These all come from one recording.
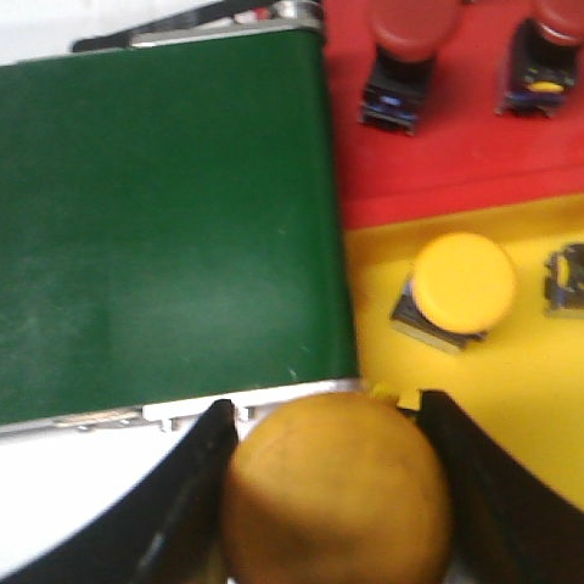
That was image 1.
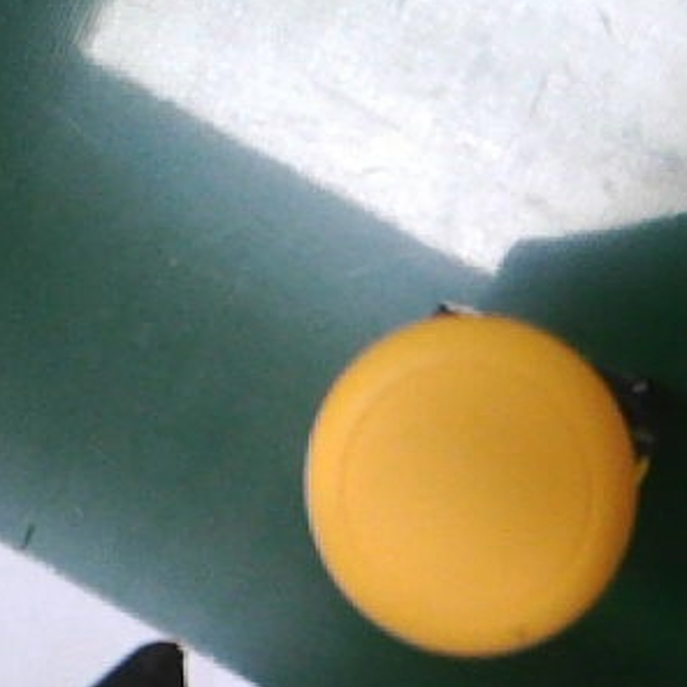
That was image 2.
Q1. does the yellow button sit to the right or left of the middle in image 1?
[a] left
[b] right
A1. b

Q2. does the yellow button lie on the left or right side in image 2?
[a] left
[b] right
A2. b

